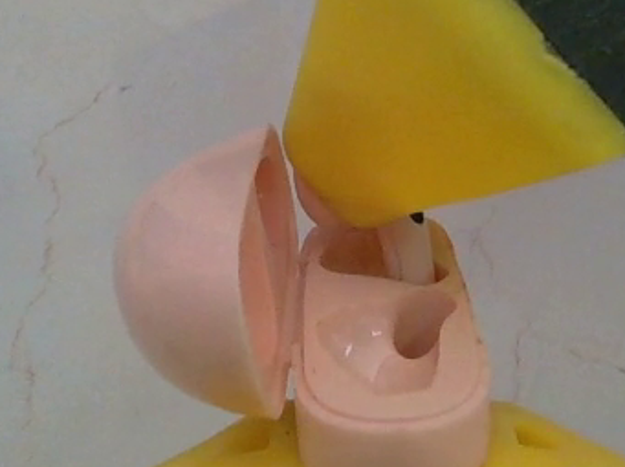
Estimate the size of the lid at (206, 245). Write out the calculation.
Physical span ≈ 2.8 cm
Edges: (196, 396), (214, 148)
Span in pixels = √((214 - 196)² + (396 - 148)²) = 249 px
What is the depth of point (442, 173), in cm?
7.2
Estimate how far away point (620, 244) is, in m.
0.288
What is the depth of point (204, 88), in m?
0.384
